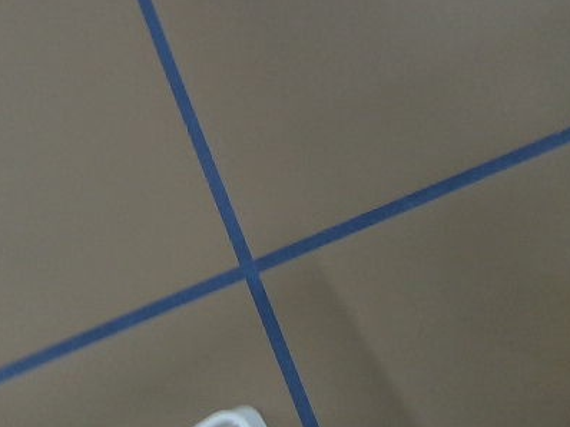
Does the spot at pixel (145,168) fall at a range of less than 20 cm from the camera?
Nope
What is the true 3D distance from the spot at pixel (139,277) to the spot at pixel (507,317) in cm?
Around 26.6 cm
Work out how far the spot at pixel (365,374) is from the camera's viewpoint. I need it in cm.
Around 46.4 cm
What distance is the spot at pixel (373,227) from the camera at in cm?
Around 49.0 cm
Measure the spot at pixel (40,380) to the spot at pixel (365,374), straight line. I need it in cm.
Around 23.6 cm
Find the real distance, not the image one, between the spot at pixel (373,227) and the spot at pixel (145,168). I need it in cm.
Around 18.2 cm
